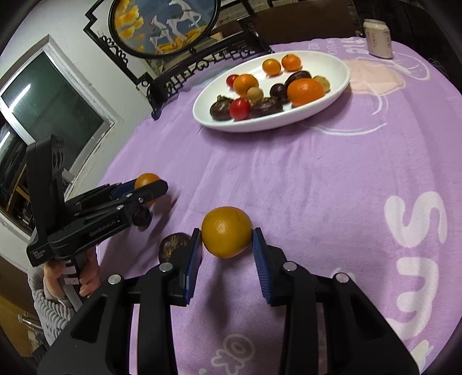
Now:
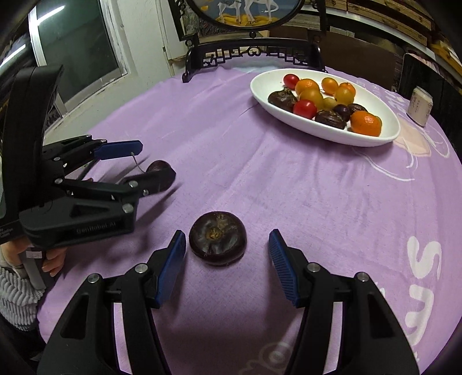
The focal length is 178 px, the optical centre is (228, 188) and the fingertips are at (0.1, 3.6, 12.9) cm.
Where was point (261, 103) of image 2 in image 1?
[200, 123]
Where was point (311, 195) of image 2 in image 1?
[252, 193]
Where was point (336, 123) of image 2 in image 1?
[269, 108]
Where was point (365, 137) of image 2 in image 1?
[305, 107]
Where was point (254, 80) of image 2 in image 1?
[198, 100]
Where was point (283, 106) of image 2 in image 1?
[222, 115]
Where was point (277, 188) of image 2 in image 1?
[223, 197]
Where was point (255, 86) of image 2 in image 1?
[197, 106]
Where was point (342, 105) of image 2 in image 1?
[277, 84]
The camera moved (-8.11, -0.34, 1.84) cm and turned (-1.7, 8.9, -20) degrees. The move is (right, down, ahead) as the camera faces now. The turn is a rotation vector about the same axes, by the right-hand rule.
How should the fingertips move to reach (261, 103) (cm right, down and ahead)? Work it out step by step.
Match in image 1: (200, 123)
Lens distortion: small
With the camera's turn undone = (200, 123) rotated by (1.7, -8.9, 20) degrees = (197, 104)
Parallax in x = 197 - 261 = -64 px
Pixels from centre = 197 - 228 = -31 px
Depth = (focal length * move right - pixels from centre * move ahead) / parallax = (178 * (-8.11) - (-31) * 1.84) / (-64) = (-1443.58 - (-57.04)) / (-64) = -1386.54 / (-64) = 21.7 cm
Right of the camera ≈ 4.4 cm
Down from the camera ≈ -11.4 cm
Offset = (right, down, depth) - fingertips = (4.4, -11.4, 21.7) - (0.1, 3.6, 12.9) = (4.3, -15.0, 8.8) cm
Is that point where the fingertips would close? no
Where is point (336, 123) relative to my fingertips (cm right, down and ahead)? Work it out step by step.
Match in image 1: (269, 108)
Lens distortion: too large to triangulate
Depth ≈ 17.7 cm
Right of the camera ≈ 13.2 cm
Down from the camera ≈ -7.9 cm
Offset = (right, down, depth) - fingertips = (13.2, -7.9, 17.7) - (0.1, 3.6, 12.9) = (13.1, -11.5, 4.8) cm
Is that point where the fingertips would close? no
